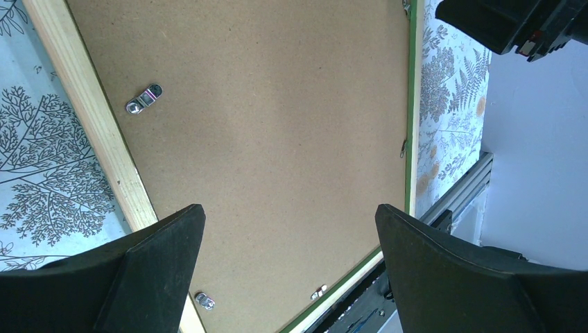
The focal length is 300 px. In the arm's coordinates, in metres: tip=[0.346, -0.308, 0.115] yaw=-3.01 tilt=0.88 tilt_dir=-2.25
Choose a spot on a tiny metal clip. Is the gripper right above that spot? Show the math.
Tiny metal clip: pixel (150, 95)
Going straight down, the gripper lands at: (205, 164)
Offset right in the picture ~ -0.032 m
Offset up in the picture ~ 0.051 m
Picture right, in the arm's axes = (cos(yaw), sin(yaw)) = (cos(-3.01), sin(-3.01)) = (-0.991, -0.131)
Picture up, in the arm's axes = (-sin(yaw), cos(yaw)) = (0.131, -0.991)
Move = offset right * picture right + offset up * picture up = -0.032 * (-0.991, -0.131) + 0.051 * (0.131, -0.991) = (0.038, -0.046) m
New position = tip + move = (0.346, -0.308) + (0.038, -0.046) = (0.384, -0.354) m
Length of the move = sqrt(0.038**2 + (-0.046)**2) = 0.060 m
Lined up (within 0.02 m)? 0.060 >= 0.02, so no
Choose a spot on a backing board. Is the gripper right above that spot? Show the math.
Backing board: pixel (268, 137)
Going straight down, the gripper lands at: (205, 164)
Offset right in the picture ~ 0.056 m
Offset up in the picture ~ 0.013 m
Picture right, in the arm's axes = (cos(yaw), sin(yaw)) = (cos(-3.01), sin(-3.01)) = (-0.991, -0.131)
Picture up, in the arm's axes = (-sin(yaw), cos(yaw)) = (0.131, -0.991)
Move = offset right * picture right + offset up * picture up = 0.056 * (-0.991, -0.131) + 0.013 * (0.131, -0.991) = (-0.054, -0.020) m
New position = tip + move = (0.346, -0.308) + (-0.054, -0.020) = (0.292, -0.328) m
Length of the move = sqrt((-0.054)**2 + (-0.020)**2) = 0.058 m
Lined up (within 0.02 m)? 0.058 >= 0.02, so no
